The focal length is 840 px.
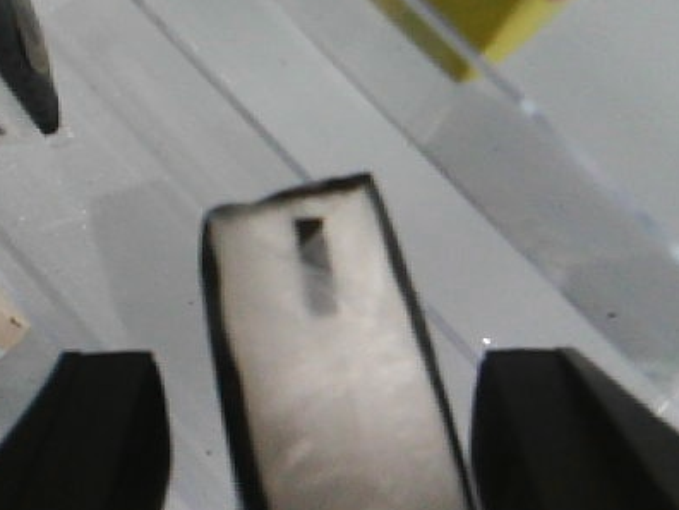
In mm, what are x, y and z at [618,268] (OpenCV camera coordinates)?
(88, 4, 276)

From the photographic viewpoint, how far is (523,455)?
0.325 feet

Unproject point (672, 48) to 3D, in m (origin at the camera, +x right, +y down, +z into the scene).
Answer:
(0.116, -0.072, 0.296)

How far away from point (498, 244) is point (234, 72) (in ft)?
0.33

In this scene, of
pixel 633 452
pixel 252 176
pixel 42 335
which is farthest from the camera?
pixel 252 176

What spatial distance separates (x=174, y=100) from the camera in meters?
0.26

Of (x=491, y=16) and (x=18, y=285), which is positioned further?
(x=18, y=285)

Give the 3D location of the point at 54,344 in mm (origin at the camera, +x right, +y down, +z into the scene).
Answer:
(-81, 25, 241)

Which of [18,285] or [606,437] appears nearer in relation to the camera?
[606,437]

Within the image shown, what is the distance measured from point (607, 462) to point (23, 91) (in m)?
0.12

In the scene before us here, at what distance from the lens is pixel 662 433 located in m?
0.09

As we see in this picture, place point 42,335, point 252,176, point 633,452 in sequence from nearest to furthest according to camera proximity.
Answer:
point 633,452
point 42,335
point 252,176

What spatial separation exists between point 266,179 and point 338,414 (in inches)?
6.65

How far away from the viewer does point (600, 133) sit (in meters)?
0.28

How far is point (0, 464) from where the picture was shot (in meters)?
0.09

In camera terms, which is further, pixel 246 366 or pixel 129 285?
pixel 129 285

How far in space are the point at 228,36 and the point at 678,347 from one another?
0.17 m

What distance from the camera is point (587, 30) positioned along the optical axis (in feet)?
0.96

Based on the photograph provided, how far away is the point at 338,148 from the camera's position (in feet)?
0.88

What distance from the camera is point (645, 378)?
269mm

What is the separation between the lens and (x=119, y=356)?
0.11 m

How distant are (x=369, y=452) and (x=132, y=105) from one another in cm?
18.7

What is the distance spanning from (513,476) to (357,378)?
0.02m
